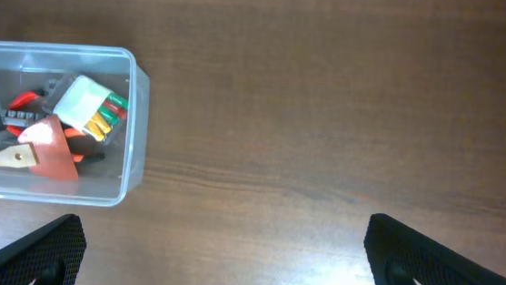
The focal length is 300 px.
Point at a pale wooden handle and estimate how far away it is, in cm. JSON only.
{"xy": [16, 157], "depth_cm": 42.2}
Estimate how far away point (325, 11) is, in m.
0.437
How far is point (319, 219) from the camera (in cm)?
41.7
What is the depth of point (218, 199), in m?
0.428
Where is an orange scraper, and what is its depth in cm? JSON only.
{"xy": [43, 134], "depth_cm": 41.1}
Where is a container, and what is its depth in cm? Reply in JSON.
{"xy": [8, 67], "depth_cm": 45.5}
